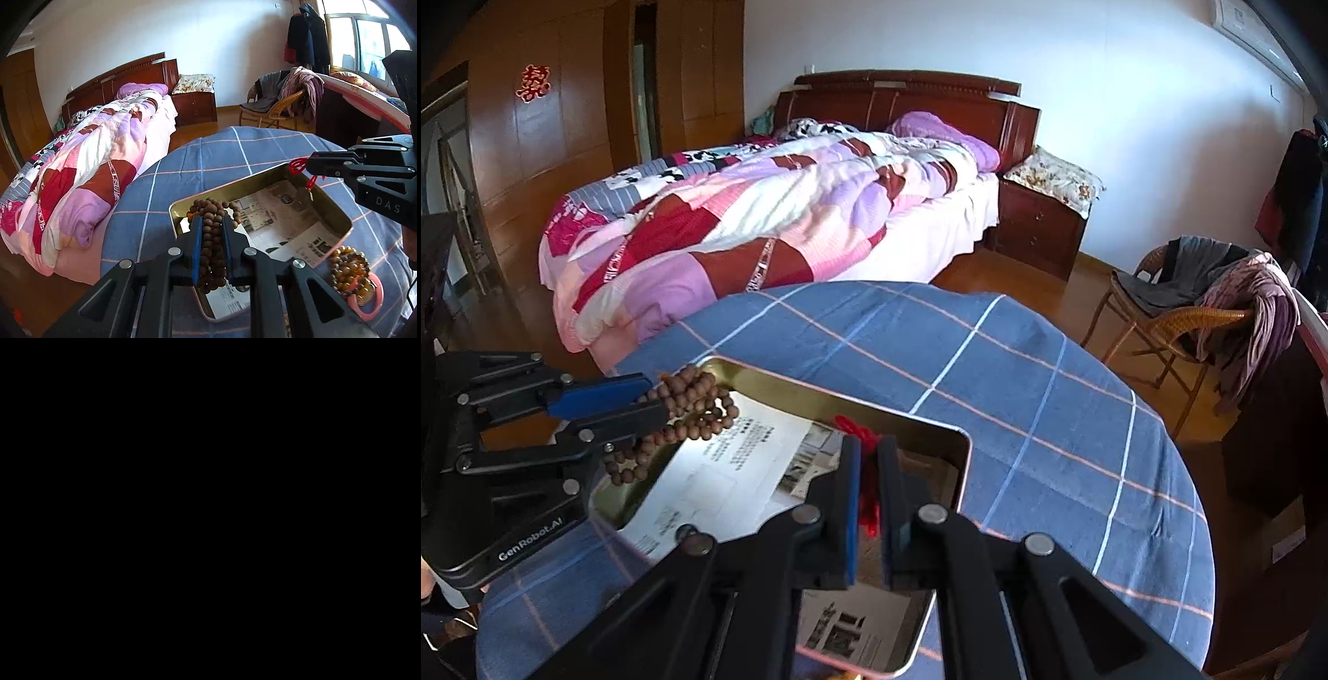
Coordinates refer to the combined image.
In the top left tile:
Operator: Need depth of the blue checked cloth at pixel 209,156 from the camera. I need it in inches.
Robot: ~13.1 inches
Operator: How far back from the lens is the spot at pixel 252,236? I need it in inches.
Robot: ~7.7 inches
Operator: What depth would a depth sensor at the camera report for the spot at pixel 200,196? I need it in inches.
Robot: ~8.2 inches
